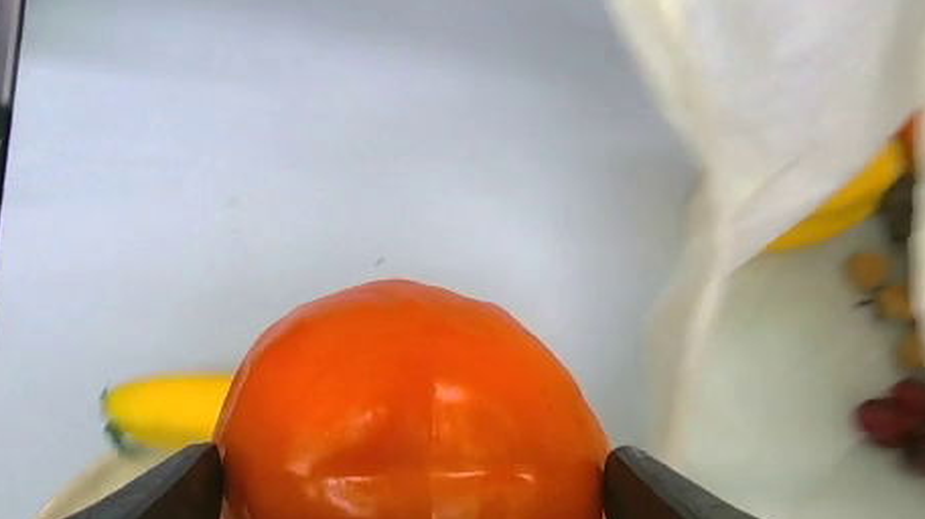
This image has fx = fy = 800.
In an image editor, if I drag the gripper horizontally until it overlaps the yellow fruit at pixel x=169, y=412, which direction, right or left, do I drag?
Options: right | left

left

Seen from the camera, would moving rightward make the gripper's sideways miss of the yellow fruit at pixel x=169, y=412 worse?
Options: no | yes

yes

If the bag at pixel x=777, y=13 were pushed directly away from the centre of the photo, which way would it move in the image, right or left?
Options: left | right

right

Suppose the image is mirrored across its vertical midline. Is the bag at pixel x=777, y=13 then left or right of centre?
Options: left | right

left

